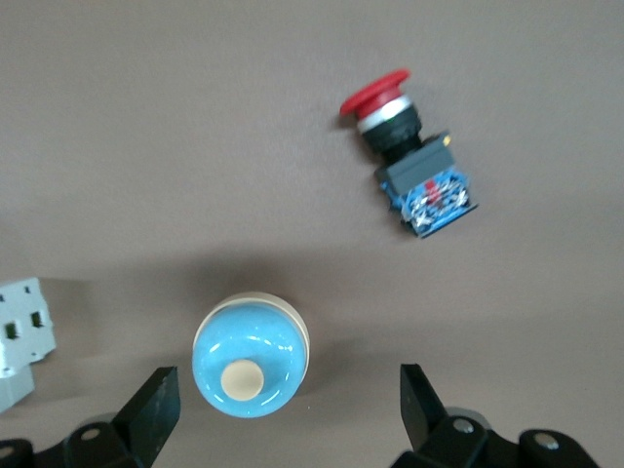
Is the camera more than 0.4 m away from the spot at pixel (x=253, y=141)?
=> No
From where this photo was taken, how far away is the spot at pixel (x=360, y=53) (m)? Tell me briefly.
=> About 0.202 m from the camera.
depth from camera for the spot at pixel (x=253, y=348)
Use m. Tell me briefly.
=> I'd say 0.180 m.
